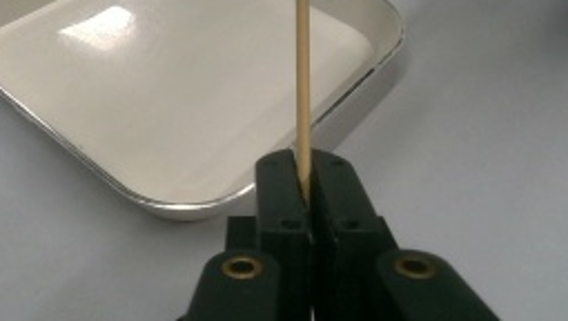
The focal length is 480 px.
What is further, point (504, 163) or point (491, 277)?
point (504, 163)

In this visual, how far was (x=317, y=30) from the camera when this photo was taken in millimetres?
229

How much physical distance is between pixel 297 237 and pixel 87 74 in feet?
0.483

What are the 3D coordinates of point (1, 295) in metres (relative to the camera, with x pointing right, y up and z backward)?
(-0.082, -0.039, -0.132)

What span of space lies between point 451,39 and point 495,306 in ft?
0.455

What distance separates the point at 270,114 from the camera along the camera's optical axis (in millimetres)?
190

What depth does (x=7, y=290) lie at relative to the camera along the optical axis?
13.3cm

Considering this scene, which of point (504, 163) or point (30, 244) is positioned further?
point (504, 163)

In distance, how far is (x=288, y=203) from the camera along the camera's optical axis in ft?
0.283

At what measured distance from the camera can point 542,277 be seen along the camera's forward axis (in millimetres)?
163

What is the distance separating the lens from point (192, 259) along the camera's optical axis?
0.486 ft

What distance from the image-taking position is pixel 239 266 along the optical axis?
73mm

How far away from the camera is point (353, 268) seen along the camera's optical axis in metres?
0.076

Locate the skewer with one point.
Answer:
[304, 72]

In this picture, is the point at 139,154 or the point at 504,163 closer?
the point at 139,154

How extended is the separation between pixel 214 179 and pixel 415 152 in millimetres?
79

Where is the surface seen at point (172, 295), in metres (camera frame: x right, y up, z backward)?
(-0.033, -0.040, -0.140)

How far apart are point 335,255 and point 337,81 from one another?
141 millimetres
